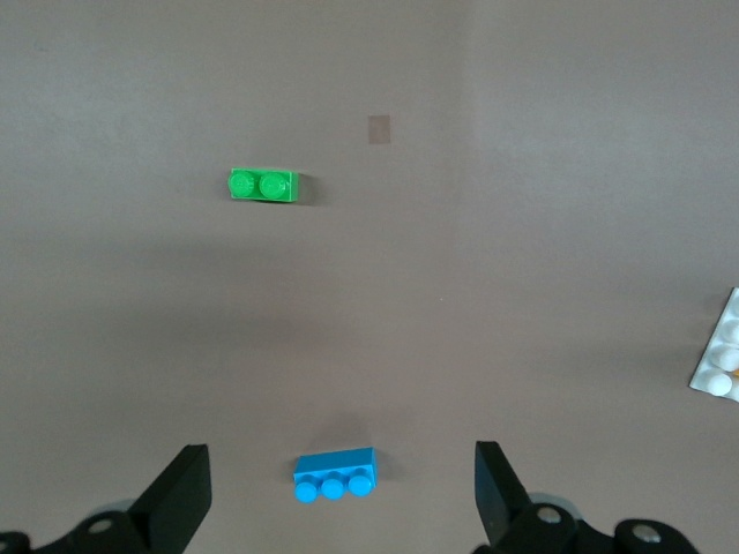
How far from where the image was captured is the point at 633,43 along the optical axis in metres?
0.46

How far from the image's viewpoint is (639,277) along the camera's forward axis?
50.7cm

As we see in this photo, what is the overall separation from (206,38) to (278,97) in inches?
3.81

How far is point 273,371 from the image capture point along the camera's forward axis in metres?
0.54

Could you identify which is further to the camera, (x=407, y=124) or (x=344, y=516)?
(x=344, y=516)

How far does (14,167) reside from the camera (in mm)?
503

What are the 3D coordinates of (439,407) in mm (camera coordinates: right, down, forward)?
(81, 154, 545)

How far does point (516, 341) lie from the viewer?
0.53 metres

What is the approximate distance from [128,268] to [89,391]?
0.17m

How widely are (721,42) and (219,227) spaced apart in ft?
1.86

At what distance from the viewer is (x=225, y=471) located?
57.0 cm

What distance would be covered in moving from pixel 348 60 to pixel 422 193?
0.16 metres

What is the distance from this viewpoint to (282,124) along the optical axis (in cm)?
48.5

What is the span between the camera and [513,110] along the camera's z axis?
47.6 centimetres

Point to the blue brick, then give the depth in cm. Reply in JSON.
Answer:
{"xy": [335, 474], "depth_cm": 51.9}

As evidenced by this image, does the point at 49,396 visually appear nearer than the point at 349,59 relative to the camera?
No

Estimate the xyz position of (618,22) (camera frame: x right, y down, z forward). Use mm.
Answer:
(253, -268, 457)
